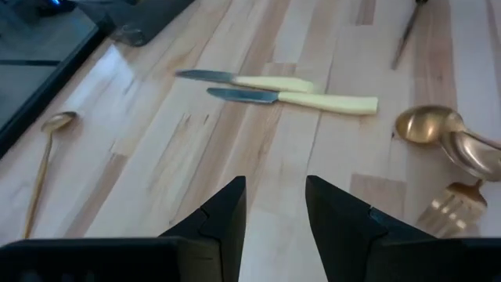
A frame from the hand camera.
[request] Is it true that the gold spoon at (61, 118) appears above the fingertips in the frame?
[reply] yes
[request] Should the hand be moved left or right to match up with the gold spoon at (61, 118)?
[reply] left
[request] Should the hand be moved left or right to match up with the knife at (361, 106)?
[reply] right
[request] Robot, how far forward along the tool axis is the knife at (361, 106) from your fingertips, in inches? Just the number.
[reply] 7
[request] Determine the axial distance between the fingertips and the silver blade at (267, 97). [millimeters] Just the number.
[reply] 220
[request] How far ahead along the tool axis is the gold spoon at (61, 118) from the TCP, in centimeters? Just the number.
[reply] 27
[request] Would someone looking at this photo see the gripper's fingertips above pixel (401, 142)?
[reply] no
